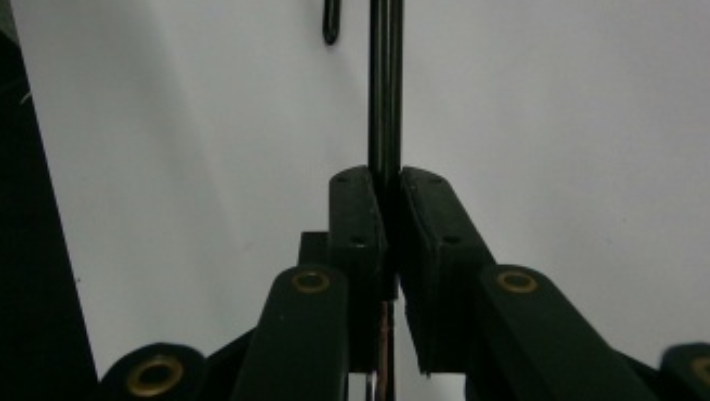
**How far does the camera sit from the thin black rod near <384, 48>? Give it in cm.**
8.3

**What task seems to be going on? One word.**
Grasping

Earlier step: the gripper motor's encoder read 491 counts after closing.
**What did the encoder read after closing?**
The encoder read 491 counts after closing.

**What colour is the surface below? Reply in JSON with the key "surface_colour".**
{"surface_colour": "white"}

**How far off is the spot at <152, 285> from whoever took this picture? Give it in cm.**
18.8

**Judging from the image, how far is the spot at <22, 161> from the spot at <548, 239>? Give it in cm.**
25.6

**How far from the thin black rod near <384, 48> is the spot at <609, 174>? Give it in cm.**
12.9

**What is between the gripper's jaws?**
A dark, shiny rod

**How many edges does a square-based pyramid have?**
Eight edges

